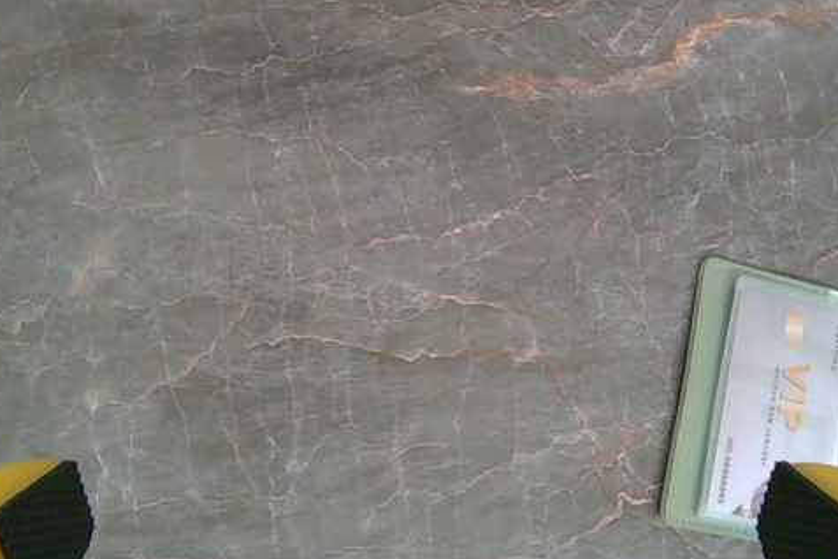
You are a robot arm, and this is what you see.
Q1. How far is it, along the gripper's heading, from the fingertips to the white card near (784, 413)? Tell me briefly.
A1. Approximately 0.146 m.

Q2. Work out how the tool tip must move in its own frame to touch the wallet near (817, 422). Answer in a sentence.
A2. Move 0.157 m to the right, 0.112 m down and 0.147 m forward.

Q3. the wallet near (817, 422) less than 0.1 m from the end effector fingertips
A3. nope

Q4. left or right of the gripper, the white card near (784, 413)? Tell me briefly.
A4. From what I can see, right.

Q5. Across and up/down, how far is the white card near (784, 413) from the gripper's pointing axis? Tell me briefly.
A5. Go 0.142 m to the right and 0.108 m down.

